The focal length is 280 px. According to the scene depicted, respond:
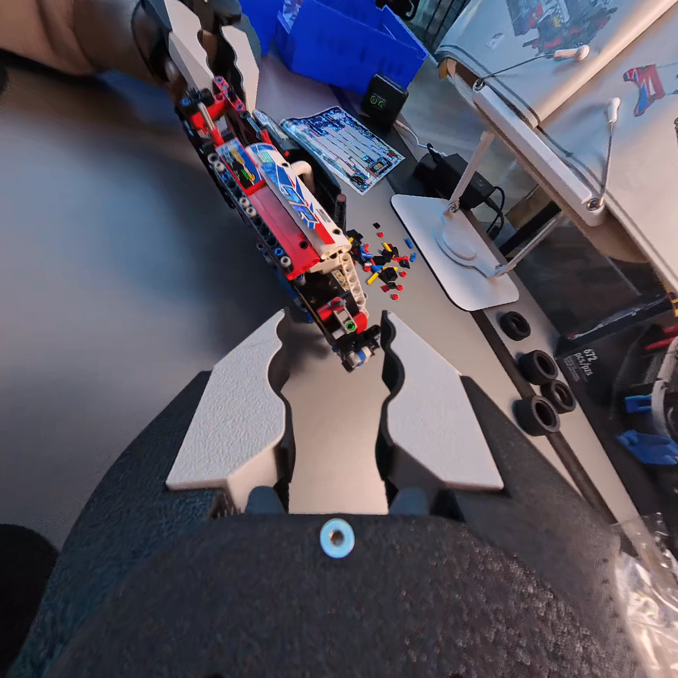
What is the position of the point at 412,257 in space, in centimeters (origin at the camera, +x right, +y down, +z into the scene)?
(10.2, -11.3, 39.4)

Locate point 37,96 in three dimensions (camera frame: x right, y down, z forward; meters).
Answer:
(-0.300, -0.241, 0.283)

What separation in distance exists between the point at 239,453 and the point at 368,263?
314mm

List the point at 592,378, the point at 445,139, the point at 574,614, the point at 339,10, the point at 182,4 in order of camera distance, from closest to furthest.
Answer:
the point at 574,614 < the point at 182,4 < the point at 592,378 < the point at 339,10 < the point at 445,139

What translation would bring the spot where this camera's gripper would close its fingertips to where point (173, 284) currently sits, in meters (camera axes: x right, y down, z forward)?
(-0.143, -0.033, 0.093)

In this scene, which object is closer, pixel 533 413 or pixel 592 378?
pixel 533 413

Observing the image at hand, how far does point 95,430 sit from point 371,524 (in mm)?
206

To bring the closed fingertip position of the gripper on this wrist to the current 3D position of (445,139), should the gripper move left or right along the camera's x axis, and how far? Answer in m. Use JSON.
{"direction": "right", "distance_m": 1.014}

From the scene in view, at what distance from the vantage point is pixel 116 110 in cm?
31.5

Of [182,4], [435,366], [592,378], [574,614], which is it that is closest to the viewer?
[574,614]

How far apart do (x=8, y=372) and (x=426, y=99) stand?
4044 millimetres

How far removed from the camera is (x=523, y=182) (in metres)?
3.001

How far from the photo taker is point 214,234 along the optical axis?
0.945 feet

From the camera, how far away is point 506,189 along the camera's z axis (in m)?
2.696

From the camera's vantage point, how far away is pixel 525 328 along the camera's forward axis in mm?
408

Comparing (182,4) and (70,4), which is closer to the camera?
(182,4)

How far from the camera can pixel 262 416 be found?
0.077m

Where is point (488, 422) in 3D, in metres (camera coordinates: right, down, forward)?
(0.040, 0.022, 0.076)

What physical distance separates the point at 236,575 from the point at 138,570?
0.017 meters

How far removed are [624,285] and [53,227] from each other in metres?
3.896

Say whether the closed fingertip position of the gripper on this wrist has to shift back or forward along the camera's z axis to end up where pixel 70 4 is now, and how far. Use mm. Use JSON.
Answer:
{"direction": "forward", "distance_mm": 107}

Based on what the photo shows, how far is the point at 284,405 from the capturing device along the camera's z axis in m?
0.082

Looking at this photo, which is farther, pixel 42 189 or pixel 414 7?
pixel 414 7

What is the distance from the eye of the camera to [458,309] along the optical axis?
385mm

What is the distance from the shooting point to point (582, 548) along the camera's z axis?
0.170 ft

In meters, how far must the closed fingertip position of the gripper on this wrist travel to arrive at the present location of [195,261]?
0.184

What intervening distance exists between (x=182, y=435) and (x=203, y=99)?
0.839 ft
